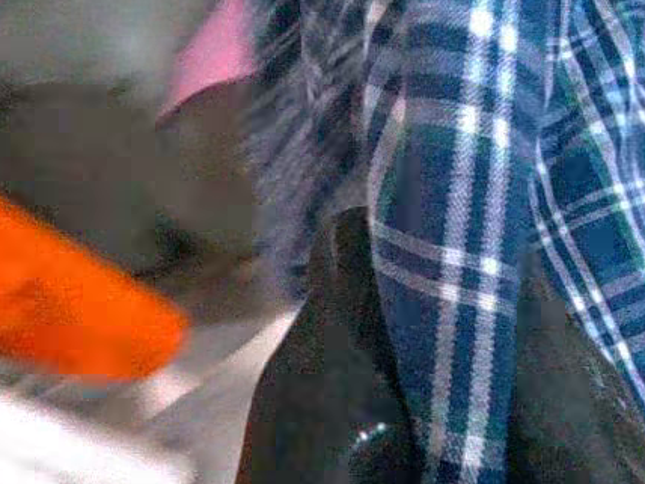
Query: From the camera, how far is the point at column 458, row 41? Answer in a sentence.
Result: It's about 2.4 inches away.
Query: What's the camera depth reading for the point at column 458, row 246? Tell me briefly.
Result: Roughly 2.3 inches from the viewpoint.
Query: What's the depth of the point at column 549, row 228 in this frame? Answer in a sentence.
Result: The depth is 4.4 inches.
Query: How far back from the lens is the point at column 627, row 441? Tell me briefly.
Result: 2.1 inches, roughly.
